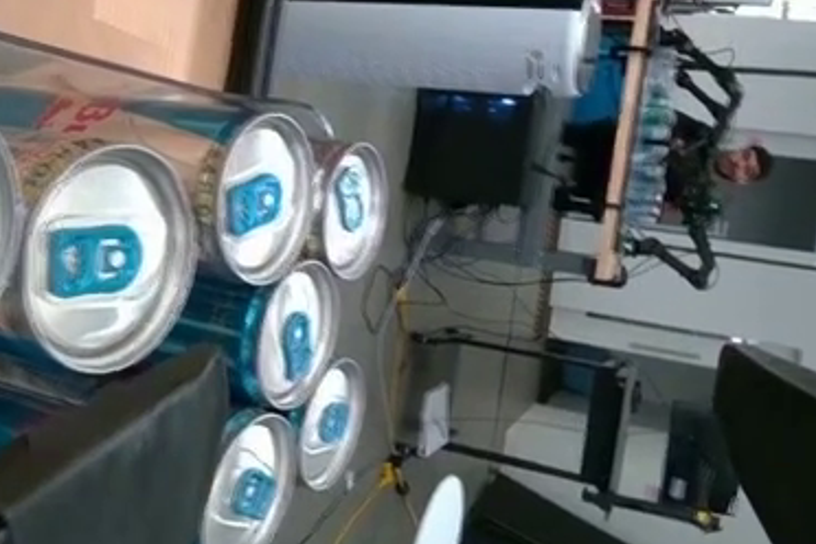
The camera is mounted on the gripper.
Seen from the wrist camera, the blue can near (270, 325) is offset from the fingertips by 6 cm left.
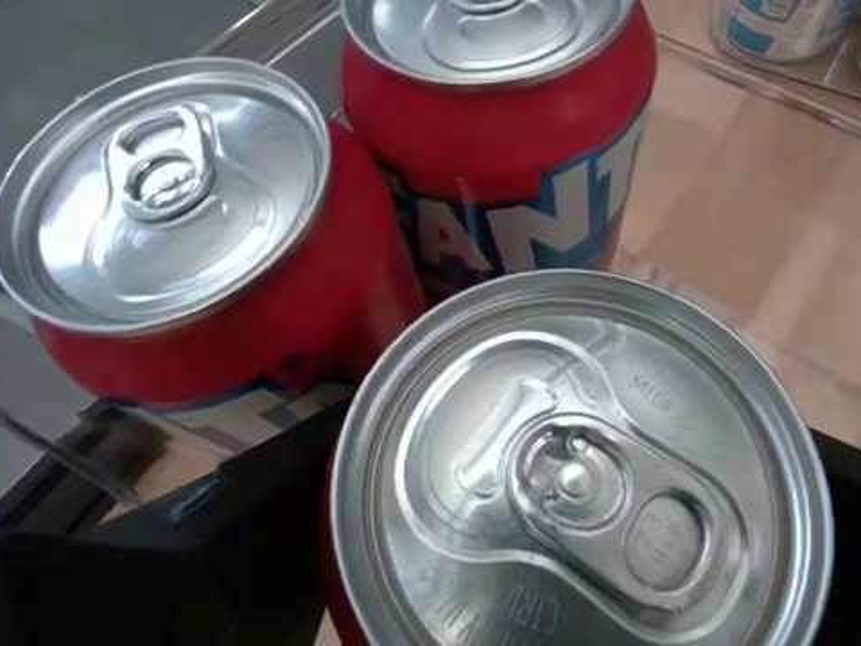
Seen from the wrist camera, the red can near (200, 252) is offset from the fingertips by 5 cm left.
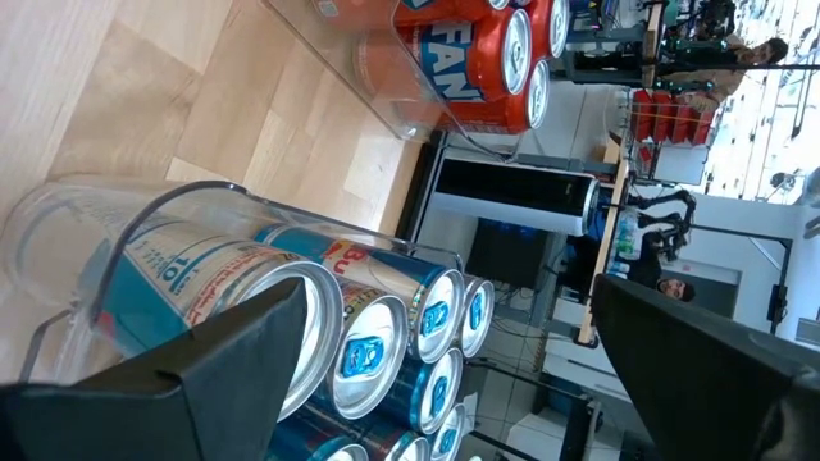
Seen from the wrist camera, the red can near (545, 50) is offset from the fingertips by 10 cm right.
